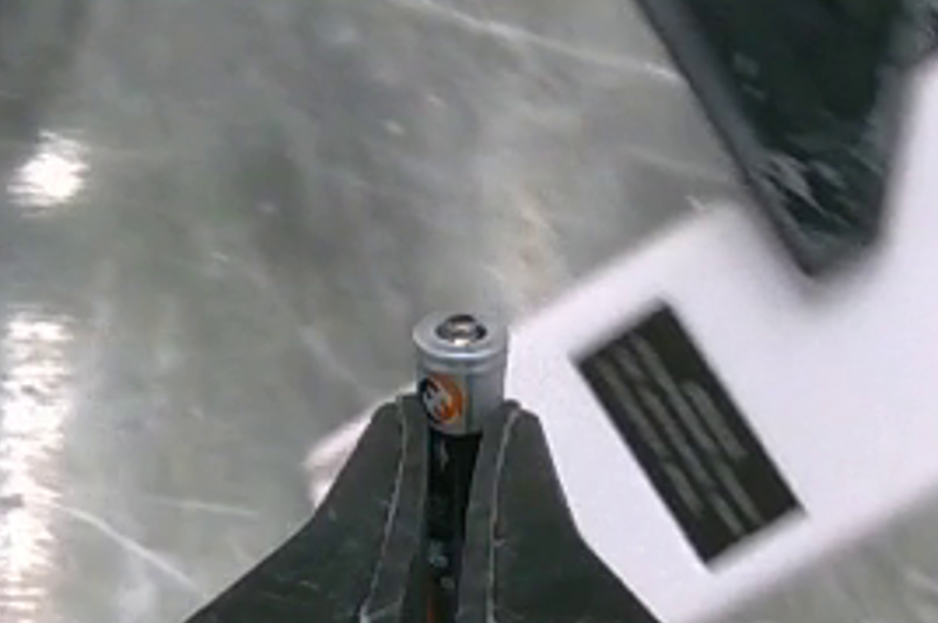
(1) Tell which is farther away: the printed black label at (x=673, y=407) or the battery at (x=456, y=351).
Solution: The printed black label.
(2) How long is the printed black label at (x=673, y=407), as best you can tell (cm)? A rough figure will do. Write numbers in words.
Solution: Four centimetres.
